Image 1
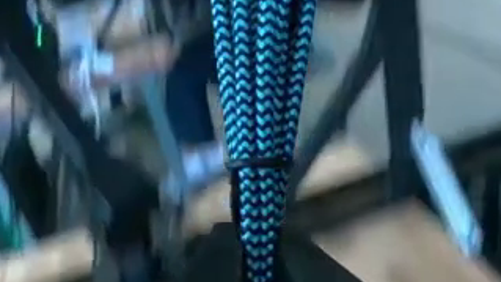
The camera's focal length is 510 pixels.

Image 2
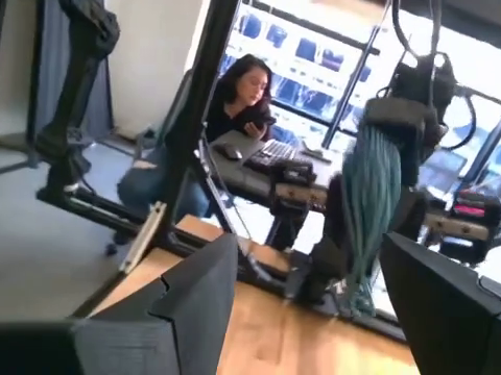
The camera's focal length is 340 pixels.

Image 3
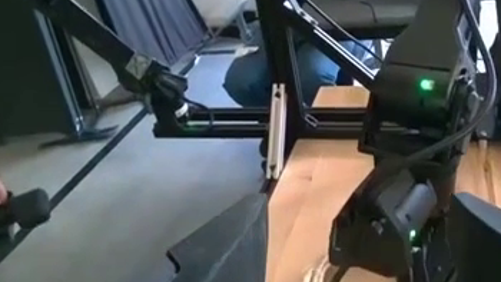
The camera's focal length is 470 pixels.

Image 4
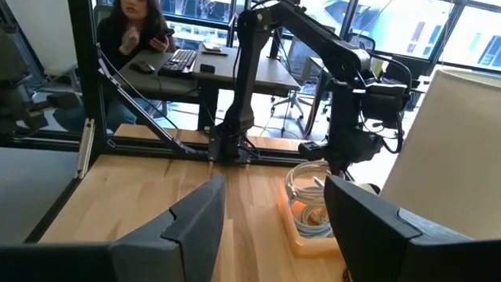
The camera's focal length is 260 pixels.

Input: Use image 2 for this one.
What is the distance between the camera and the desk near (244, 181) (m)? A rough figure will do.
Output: approx. 1.1 m
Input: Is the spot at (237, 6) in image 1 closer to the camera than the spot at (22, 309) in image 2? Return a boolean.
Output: true
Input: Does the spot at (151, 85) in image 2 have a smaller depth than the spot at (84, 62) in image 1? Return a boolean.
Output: false
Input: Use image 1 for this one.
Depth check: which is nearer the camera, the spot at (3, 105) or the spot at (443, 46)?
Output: the spot at (3, 105)
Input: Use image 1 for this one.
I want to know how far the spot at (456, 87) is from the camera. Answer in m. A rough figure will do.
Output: approx. 2.8 m
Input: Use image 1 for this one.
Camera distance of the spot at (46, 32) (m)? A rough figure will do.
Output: approx. 0.6 m
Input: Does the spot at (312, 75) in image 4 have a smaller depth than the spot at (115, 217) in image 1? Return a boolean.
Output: false
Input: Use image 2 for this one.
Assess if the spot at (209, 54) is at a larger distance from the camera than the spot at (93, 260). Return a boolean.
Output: false
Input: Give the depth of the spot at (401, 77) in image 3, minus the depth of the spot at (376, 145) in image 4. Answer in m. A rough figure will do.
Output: -0.1 m
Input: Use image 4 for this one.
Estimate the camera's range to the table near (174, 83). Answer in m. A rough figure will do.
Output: approx. 1.1 m
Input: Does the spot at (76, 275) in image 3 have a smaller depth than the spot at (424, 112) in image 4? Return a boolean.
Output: false
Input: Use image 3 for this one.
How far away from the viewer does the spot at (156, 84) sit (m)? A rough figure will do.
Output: approx. 0.9 m
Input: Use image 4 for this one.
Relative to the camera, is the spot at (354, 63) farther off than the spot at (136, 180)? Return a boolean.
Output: false
